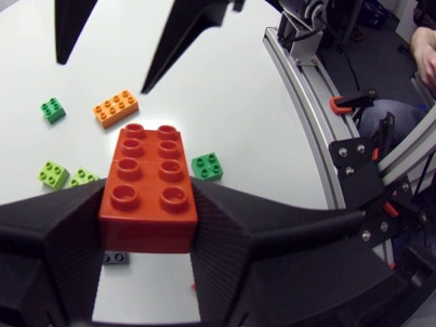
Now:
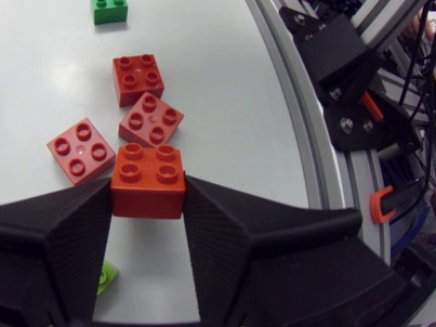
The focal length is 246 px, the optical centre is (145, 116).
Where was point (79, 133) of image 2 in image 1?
hidden
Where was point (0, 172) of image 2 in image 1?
[157, 300]
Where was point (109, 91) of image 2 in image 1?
hidden
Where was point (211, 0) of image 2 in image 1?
[276, 134]
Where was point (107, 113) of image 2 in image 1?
hidden
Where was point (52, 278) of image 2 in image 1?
on the gripper
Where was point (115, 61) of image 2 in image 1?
hidden
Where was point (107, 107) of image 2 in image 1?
hidden
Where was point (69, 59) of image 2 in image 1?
hidden
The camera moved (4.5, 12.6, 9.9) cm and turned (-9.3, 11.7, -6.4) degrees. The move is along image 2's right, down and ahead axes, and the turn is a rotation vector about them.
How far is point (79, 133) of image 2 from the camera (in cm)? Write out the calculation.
Match in image 1: hidden, so can't triangulate
Depth by eye ≈ 14.9 cm
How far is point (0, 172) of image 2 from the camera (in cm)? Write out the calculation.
Match in image 1: (157, 300)
Lens distortion: too large to triangulate
Depth by eye ≈ 14.5 cm
